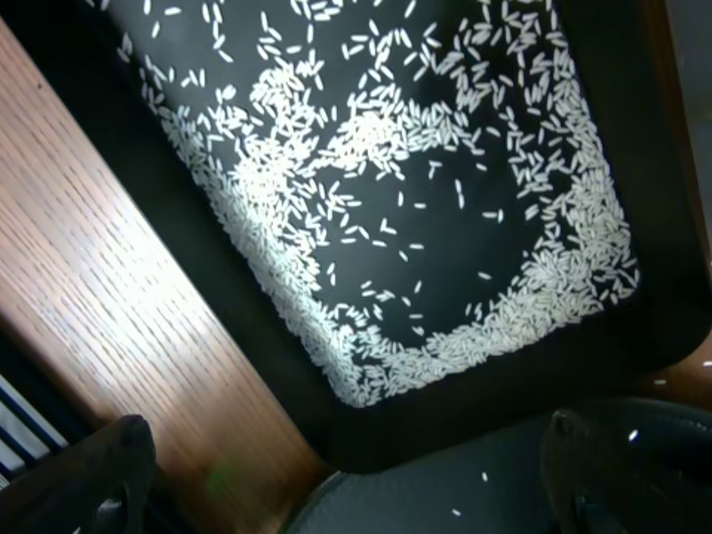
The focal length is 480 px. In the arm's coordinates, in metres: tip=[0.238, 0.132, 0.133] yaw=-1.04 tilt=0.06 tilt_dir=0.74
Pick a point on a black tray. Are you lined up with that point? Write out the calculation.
Black tray: pixel (637, 338)
Where the gripper would land: (353, 225)
Offset right in the picture ~ 0.133 m
Offset up in the picture ~ -0.048 m
Picture right, in the arm's axes = (cos(yaw), sin(yaw)) = (cos(-1.04), sin(-1.04)) = (0.506, -0.862)
Picture up, in the arm's axes = (-sin(yaw), cos(yaw)) = (0.862, 0.506)
Move = offset right * picture right + offset up * picture up = 0.133 * (0.506, -0.862) + (-0.048) * (0.862, 0.506) = (0.026, -0.139) m
New position = tip + move = (0.238, 0.132) + (0.026, -0.139) = (0.264, -0.007) m
Distance to move = sqrt(0.026**2 + (-0.139)**2) = 0.141 m
Lined up (within 0.02 m)? 0.141 >= 0.02, so no
